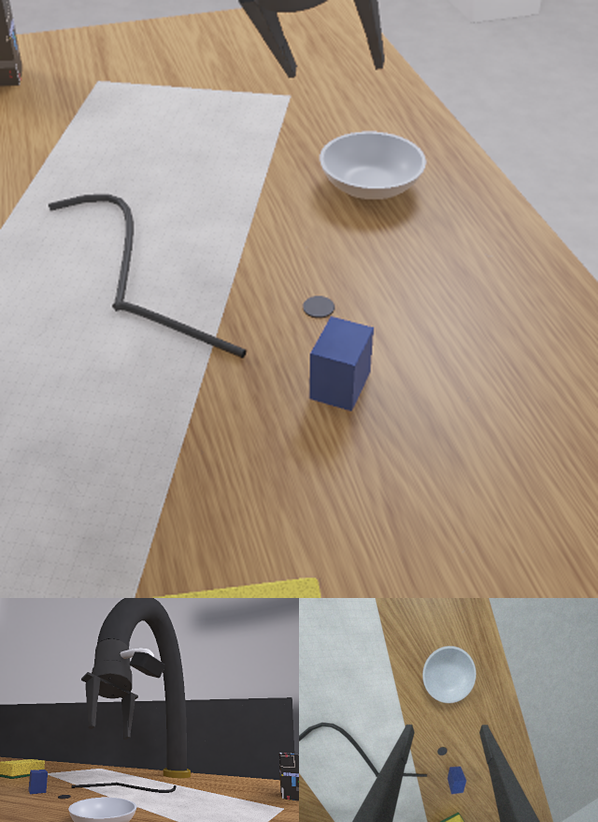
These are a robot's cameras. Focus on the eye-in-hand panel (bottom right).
Of the bowl at pixel x=449, y=674 and the coin at pixel x=442, y=751, the one farther from the camera is the coin.
The distance separating the bowl at pixel x=449, y=674 and the coin at pixel x=442, y=751 is roughly 7 inches.
The picture puts the block at pixel x=456, y=780 at a depth of 10 inches.
A straight line from the spot at x=369, y=679 to the spot at x=556, y=651 would be 66 inches long.
Measured from the camera, the spot at x=483, y=618 is 8 inches away.
